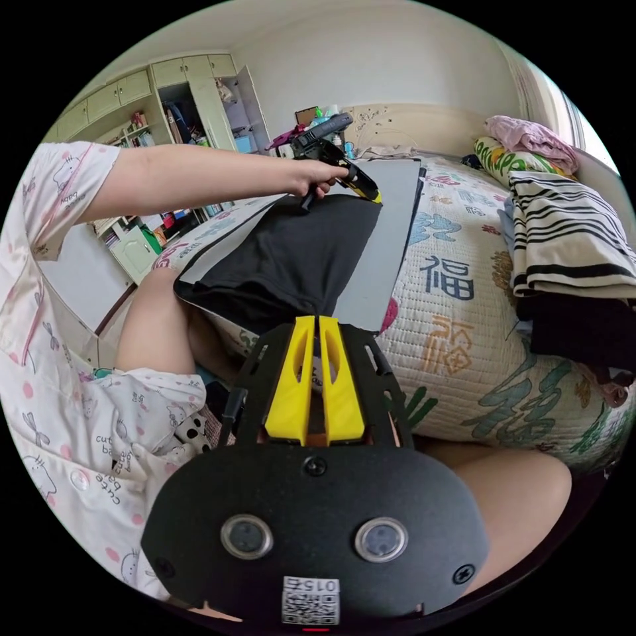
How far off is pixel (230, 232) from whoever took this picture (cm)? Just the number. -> 80.0
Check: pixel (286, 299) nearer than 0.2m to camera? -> no
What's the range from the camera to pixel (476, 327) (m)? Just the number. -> 0.283
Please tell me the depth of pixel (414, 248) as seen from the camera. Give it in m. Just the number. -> 0.447
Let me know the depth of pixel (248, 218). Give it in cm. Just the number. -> 88.4
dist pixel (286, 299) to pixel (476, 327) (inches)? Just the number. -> 14.4
